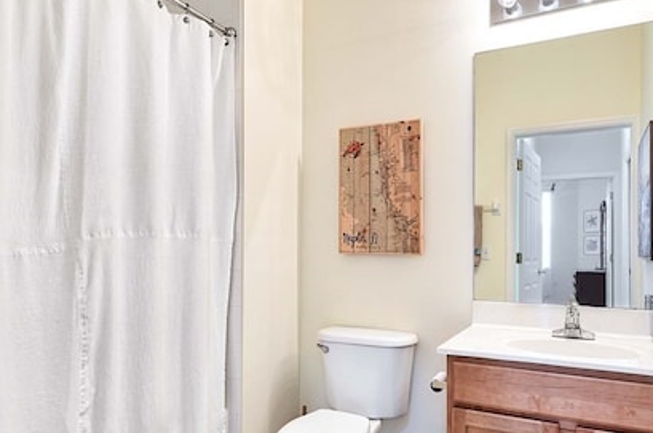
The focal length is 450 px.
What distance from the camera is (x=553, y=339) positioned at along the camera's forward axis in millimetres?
1655

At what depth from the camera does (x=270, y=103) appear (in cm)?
229

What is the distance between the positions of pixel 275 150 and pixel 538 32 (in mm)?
1300

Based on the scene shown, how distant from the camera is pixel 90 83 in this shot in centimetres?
157

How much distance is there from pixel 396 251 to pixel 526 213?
61cm

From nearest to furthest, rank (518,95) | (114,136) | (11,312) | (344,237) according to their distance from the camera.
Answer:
(11,312) < (114,136) < (518,95) < (344,237)

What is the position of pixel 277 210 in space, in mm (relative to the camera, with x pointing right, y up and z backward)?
(-231, 23, -2293)

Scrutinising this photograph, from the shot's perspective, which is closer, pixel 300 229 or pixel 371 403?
pixel 371 403

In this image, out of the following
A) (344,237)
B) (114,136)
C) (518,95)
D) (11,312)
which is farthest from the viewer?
(344,237)

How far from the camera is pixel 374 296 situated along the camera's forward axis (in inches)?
86.0

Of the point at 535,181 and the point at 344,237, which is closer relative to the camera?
the point at 535,181

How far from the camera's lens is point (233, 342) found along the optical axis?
2.02 m

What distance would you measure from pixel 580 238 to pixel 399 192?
82 cm

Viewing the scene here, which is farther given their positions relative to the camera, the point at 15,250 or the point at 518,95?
the point at 518,95

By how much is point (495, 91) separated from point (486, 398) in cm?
129

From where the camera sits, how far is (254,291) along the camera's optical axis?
2.11 m

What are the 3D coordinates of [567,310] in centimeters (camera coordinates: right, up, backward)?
(98, -38, -170)

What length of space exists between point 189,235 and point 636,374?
1.59 m

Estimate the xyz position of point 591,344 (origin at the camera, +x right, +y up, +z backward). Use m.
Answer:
(1.00, -0.48, -1.56)

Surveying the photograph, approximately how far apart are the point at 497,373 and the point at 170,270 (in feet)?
4.01

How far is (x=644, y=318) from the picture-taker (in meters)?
1.59

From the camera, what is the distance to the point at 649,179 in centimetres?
165

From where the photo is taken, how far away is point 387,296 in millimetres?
2152
